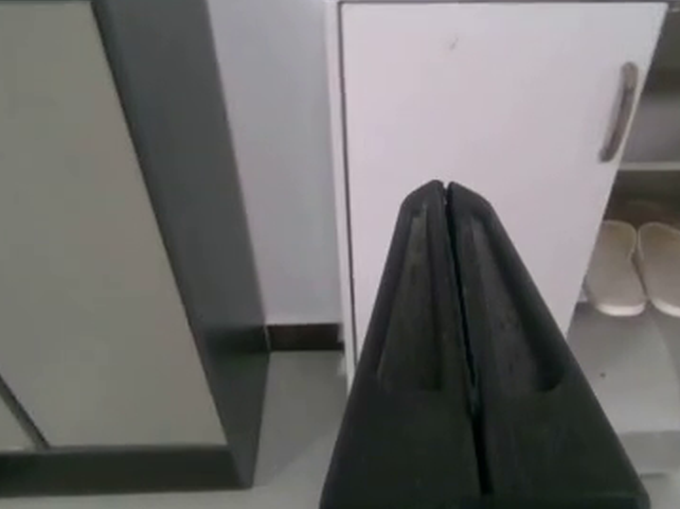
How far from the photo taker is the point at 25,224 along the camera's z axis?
0.661 meters

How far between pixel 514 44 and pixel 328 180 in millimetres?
515

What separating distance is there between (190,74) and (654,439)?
2.949 feet

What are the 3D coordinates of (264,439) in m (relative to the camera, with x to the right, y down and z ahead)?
(-0.136, 0.333, 1.146)

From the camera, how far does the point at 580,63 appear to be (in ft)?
1.703

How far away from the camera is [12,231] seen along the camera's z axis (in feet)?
2.197

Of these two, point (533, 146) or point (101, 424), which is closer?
point (533, 146)

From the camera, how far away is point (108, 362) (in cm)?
82.3

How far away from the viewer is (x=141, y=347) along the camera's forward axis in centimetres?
80.0

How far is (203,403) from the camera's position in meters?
0.889

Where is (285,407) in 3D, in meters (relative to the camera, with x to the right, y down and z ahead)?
(-0.103, 0.285, 1.185)

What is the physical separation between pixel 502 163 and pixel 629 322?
62.6cm

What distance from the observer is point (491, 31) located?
501 millimetres

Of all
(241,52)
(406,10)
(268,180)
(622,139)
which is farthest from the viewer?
(268,180)

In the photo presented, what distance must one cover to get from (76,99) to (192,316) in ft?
0.979

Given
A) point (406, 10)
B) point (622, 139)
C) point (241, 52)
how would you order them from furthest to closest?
point (241, 52) > point (622, 139) > point (406, 10)

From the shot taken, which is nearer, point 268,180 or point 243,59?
point 243,59

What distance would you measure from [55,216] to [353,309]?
33.2 centimetres

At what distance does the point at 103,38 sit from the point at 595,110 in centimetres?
43.1

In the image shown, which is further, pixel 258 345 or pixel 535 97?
pixel 258 345

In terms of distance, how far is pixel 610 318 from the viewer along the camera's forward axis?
42.37 inches

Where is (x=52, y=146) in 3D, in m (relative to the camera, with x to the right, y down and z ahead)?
(-0.266, -0.101, 0.593)

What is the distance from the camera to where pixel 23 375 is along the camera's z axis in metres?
0.843
